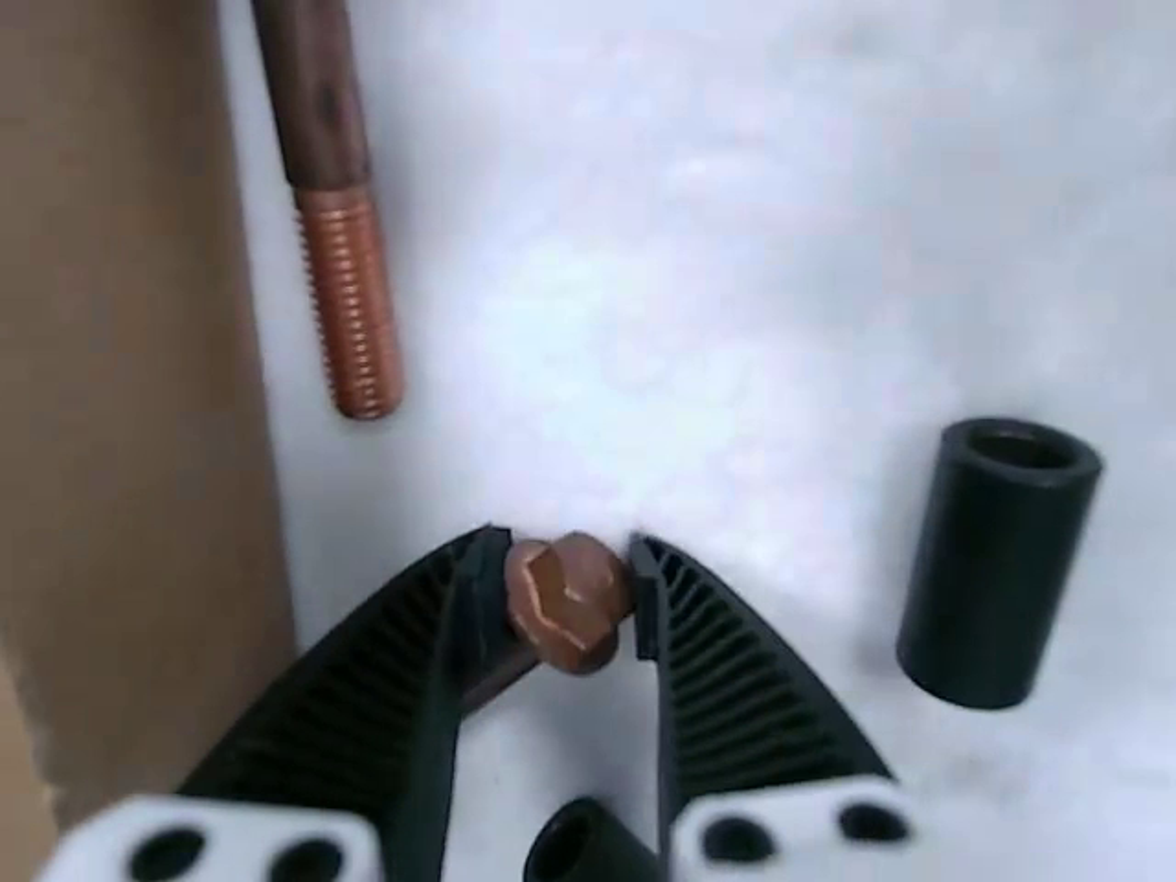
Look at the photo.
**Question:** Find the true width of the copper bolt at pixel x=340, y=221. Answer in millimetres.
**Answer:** 10 millimetres or so.

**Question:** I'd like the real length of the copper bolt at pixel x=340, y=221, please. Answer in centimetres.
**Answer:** Roughly 3.2 centimetres.

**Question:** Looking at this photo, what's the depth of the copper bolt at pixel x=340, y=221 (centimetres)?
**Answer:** 10.9 centimetres or so.

